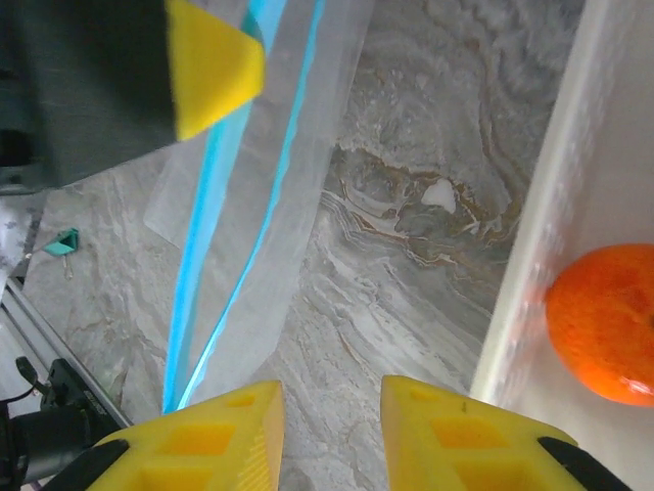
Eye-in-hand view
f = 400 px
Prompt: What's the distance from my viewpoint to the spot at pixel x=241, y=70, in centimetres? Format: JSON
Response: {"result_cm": 12.0}

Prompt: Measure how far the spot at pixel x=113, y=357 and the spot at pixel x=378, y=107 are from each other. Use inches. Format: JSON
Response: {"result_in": 14.2}

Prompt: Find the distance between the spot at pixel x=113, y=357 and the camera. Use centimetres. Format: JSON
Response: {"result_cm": 41.1}

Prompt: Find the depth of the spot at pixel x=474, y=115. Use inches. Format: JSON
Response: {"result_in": 9.0}

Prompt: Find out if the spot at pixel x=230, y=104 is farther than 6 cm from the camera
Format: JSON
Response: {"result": true}

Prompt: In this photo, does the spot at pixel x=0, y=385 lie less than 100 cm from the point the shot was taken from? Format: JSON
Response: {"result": true}

